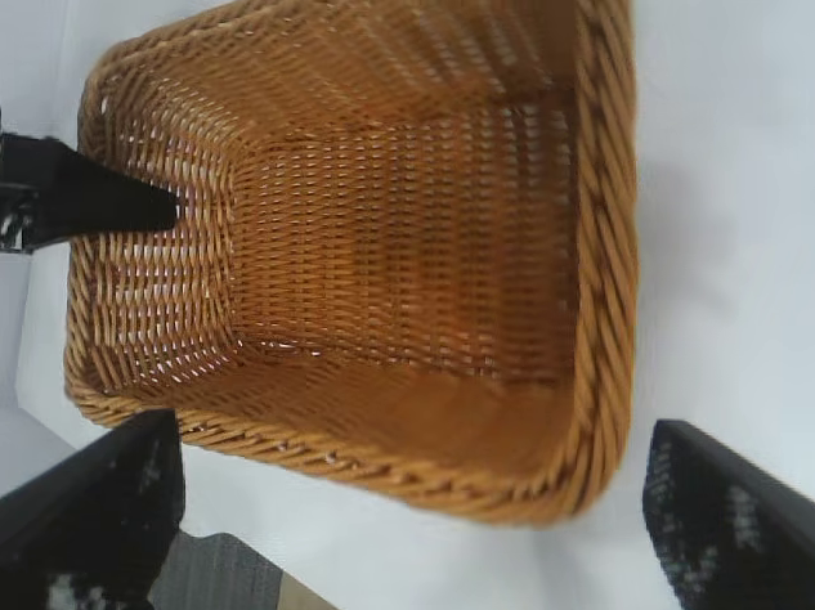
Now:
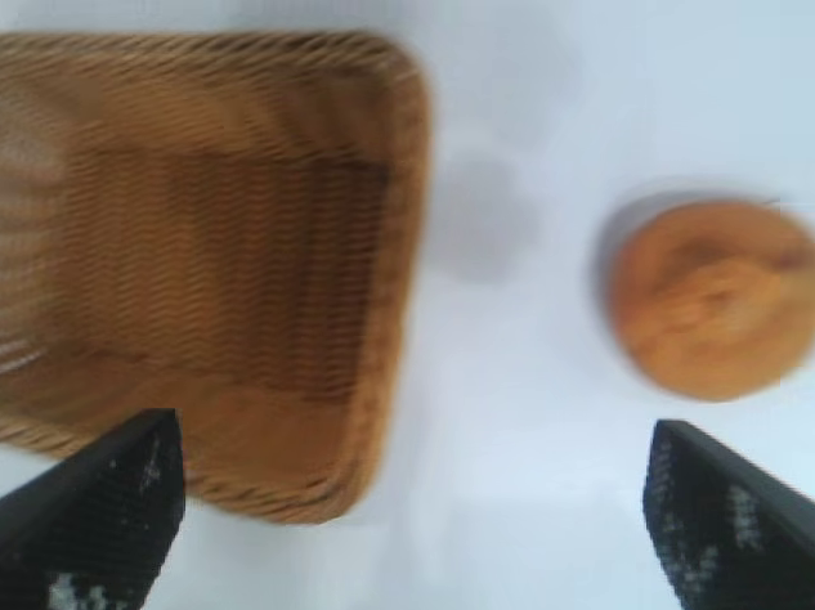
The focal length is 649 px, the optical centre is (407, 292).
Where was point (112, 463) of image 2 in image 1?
on the gripper
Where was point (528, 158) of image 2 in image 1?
out of view
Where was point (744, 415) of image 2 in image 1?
out of view
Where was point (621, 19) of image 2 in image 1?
out of view
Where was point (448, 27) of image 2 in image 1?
out of view
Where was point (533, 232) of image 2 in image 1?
out of view
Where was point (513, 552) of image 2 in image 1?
out of view
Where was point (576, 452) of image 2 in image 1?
out of view
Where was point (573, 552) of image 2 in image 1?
out of view
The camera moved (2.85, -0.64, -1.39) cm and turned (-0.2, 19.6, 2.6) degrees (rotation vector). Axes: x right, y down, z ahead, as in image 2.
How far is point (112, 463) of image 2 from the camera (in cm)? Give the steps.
In image 1: it moves with the camera, so can't triangulate
Estimated depth ≈ 9.4 cm
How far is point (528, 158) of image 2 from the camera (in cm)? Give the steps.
In image 1: out of view, so can't triangulate
Estimated depth ≈ 32.1 cm
